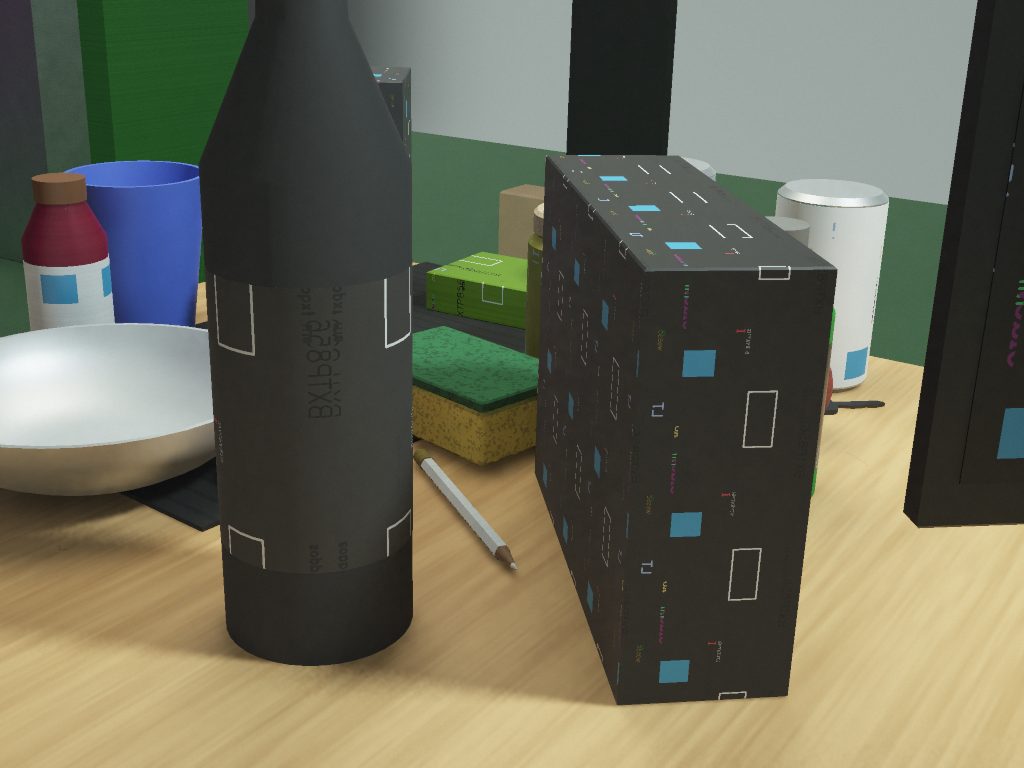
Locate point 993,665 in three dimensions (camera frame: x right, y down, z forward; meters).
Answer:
(0.189, 0.111, 0.499)

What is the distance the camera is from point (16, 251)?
3832 mm

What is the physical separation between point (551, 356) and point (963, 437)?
312 millimetres

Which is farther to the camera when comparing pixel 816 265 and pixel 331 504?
pixel 331 504

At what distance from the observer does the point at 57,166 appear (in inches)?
144.37

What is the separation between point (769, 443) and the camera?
0.44m

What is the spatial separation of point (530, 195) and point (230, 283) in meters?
1.62

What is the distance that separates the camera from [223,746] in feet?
1.44

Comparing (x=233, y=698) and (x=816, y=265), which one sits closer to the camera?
(x=816, y=265)

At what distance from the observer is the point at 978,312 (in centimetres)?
28.7

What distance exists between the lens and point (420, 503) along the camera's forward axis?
0.62 metres

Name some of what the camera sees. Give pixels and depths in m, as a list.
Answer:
- bowl (103,406): 0.704 m
- cup (149,237): 0.801 m

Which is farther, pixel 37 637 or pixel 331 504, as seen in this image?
pixel 37 637

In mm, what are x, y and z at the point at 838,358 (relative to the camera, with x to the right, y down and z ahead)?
(199, -16, 772)

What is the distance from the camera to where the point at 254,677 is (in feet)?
1.57

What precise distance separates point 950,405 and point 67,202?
0.58 m

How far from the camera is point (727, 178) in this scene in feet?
17.72

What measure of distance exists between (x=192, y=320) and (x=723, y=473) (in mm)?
511
